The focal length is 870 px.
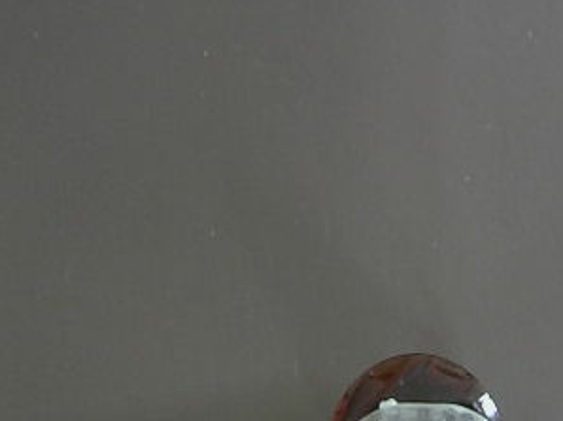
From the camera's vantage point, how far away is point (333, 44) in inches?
14.56

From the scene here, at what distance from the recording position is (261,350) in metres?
0.369

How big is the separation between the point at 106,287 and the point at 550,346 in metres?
0.186

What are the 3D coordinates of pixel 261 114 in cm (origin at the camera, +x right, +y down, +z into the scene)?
(-0.8, -4.1, 37.3)

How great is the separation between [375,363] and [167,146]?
0.416ft

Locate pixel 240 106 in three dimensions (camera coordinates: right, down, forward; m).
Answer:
(-0.017, -0.045, 0.375)

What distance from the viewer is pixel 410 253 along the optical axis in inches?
14.22

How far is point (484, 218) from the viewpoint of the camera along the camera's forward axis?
0.357 m

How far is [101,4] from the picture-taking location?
386 mm

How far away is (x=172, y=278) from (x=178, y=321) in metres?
0.018

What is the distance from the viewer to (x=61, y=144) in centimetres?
38.6

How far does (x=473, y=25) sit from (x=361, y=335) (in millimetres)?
138

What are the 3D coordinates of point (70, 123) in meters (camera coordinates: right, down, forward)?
(-0.091, -0.038, 0.385)

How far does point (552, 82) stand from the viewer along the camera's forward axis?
0.355 m

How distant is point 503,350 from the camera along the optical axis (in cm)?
35.4

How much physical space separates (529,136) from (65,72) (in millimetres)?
202

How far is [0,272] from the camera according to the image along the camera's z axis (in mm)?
387
